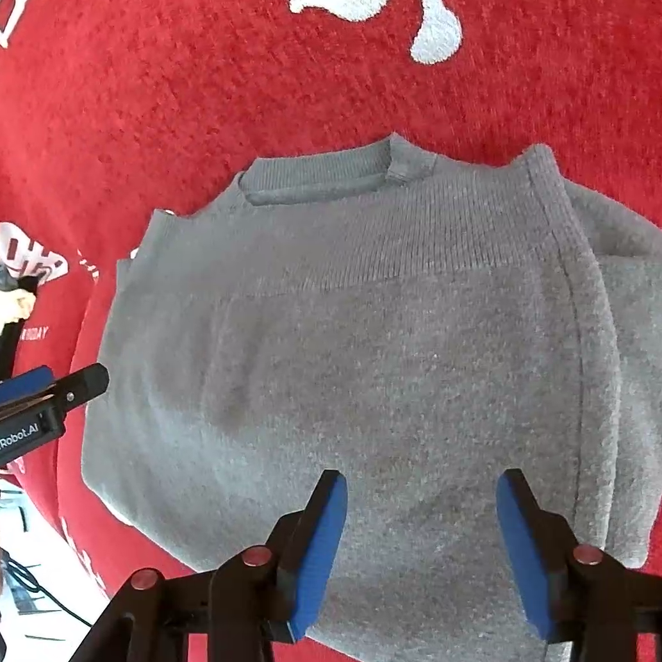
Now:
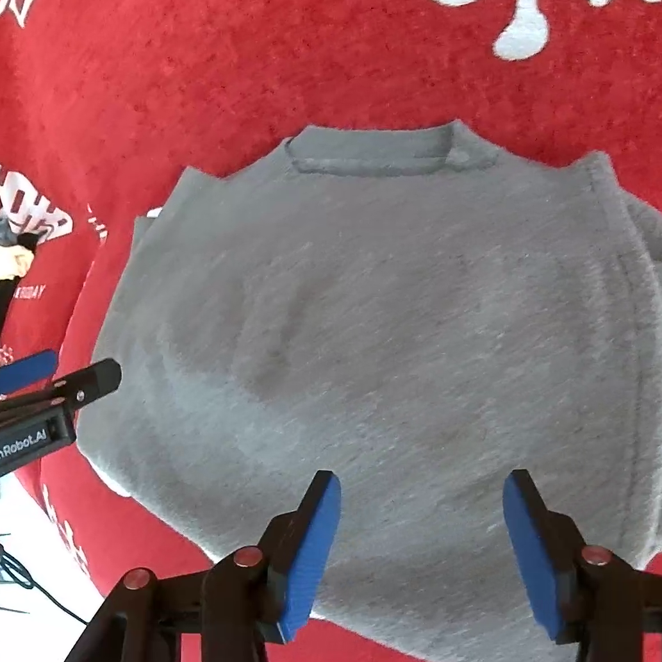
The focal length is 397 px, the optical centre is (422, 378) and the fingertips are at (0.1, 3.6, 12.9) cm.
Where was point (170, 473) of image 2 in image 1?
[163, 504]
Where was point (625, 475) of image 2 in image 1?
[568, 494]
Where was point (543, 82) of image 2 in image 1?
[469, 80]
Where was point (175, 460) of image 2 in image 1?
[167, 492]
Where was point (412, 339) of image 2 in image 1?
[353, 367]
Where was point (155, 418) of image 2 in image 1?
[147, 453]
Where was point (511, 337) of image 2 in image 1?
[446, 356]
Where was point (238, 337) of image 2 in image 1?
[206, 375]
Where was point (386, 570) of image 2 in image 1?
[348, 589]
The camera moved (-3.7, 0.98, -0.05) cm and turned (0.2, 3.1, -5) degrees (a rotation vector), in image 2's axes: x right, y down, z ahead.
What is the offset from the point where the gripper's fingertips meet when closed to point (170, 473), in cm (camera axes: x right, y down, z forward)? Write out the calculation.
Same point in image 1: (163, 504)
Lens distortion: too large to triangulate
Depth ≈ 21.2 cm
Right of the camera ≈ -16.1 cm
Down from the camera ≈ 6.1 cm
Offset = (right, down, depth) - fingertips = (-16.1, 6.1, 21.2) - (0.1, 3.6, 12.9) = (-16.2, 2.5, 8.3) cm
Between the fingers? no
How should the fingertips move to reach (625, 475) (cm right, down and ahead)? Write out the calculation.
Same point in image 1: (568, 494)
Lens distortion: too large to triangulate
Depth ≈ 13.8 cm
Right of the camera ≈ 8.0 cm
Down from the camera ≈ 3.8 cm
Offset = (right, down, depth) - fingertips = (8.0, 3.8, 13.8) - (0.1, 3.6, 12.9) = (7.9, 0.2, 0.9) cm
Between the fingers? no
